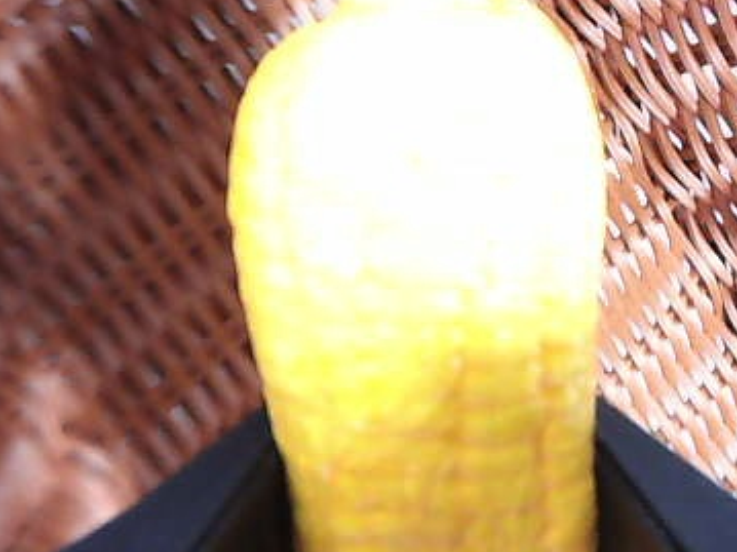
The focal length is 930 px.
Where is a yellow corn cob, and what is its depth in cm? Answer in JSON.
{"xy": [417, 152], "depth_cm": 10.1}
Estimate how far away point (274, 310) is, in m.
0.11
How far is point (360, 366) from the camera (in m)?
0.11
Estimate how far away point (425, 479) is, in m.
0.11
